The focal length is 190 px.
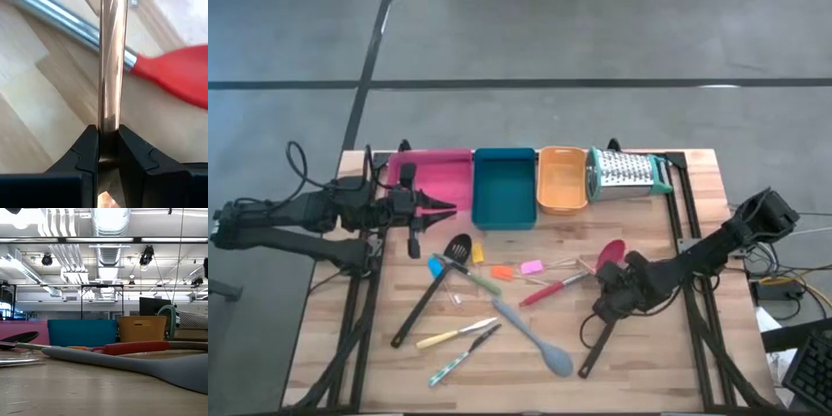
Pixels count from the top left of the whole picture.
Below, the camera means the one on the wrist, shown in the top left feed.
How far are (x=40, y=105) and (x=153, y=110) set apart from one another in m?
0.081

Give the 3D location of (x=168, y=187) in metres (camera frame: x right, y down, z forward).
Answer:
(0.017, 0.022, 0.051)

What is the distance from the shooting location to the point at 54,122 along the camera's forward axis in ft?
0.420

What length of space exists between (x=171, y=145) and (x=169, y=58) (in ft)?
0.208

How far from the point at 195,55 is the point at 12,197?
0.141 m

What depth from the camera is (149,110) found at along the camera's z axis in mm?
140

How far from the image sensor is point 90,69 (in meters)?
0.134

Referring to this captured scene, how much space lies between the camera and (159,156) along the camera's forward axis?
0.232 ft

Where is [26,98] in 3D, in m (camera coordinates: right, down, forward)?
(-0.053, -0.004, 0.126)

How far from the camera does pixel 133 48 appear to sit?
0.458ft

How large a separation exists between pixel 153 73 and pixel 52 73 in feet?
0.226

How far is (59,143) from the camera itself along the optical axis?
12.8cm

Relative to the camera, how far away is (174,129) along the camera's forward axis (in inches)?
5.60

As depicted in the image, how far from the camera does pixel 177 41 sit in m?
0.146

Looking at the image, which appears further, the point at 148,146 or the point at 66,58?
the point at 66,58

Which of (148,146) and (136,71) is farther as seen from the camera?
(136,71)

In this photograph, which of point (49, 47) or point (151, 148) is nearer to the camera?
point (151, 148)
